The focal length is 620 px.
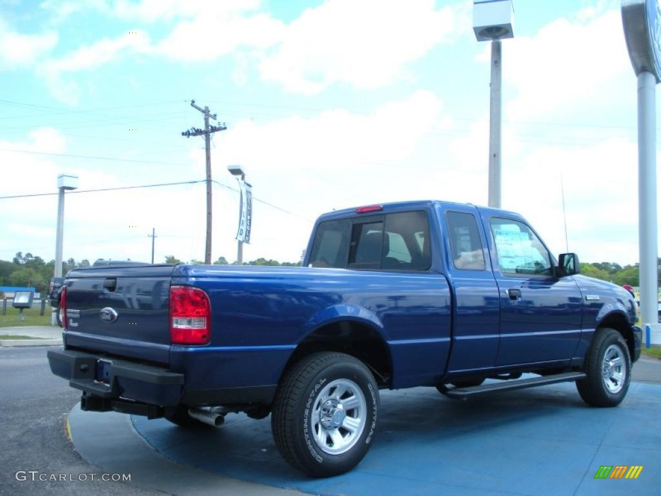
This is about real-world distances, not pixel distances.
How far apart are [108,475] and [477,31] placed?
12.6 metres

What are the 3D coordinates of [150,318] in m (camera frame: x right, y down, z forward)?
(-1.15, 0.45, 3.97)

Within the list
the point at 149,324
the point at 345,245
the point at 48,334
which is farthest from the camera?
the point at 48,334

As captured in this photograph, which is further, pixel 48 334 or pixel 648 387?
pixel 48 334

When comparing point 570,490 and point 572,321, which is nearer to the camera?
point 570,490

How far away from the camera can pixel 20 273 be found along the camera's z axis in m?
79.0

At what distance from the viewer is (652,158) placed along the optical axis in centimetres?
1446

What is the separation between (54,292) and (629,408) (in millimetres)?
14668

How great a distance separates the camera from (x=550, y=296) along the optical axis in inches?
241

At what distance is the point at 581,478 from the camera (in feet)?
14.1

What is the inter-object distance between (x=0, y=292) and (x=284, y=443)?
6794 cm

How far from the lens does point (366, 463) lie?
4.69m

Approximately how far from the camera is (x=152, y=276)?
3.99 m

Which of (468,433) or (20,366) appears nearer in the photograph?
(468,433)

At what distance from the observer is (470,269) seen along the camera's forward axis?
5.51 meters

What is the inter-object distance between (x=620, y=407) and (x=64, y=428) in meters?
5.80

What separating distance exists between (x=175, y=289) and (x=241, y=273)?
416 millimetres

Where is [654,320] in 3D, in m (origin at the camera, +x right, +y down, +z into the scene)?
(7.53, 1.69, 14.36)

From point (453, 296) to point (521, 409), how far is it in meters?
2.29

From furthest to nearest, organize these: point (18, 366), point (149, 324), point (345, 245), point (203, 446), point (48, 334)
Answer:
point (48, 334) > point (18, 366) > point (345, 245) > point (203, 446) > point (149, 324)

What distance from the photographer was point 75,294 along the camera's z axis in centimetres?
480

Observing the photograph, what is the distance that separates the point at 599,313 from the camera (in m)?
6.72

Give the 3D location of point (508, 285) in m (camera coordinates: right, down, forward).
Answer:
(1.65, 0.35, 5.72)
